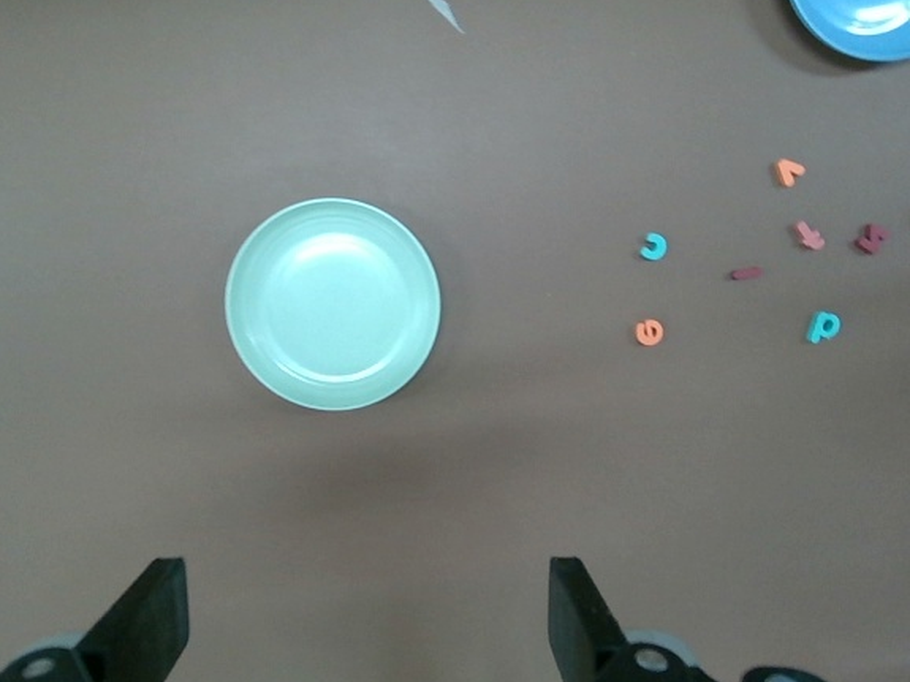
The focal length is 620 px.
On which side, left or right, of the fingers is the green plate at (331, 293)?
left
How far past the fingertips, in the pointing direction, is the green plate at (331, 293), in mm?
430 mm
